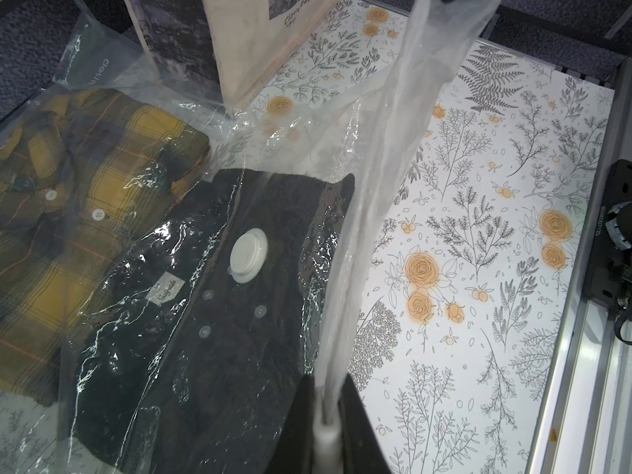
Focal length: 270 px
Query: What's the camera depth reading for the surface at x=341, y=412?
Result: about 7.6 cm
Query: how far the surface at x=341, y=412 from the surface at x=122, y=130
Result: about 38.1 cm
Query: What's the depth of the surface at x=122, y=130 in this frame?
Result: about 32.2 cm
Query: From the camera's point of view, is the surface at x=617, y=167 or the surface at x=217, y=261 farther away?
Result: the surface at x=617, y=167
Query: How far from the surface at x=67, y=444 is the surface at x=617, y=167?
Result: about 68.0 cm
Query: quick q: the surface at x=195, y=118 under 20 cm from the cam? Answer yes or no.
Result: no
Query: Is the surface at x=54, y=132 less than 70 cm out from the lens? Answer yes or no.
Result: yes
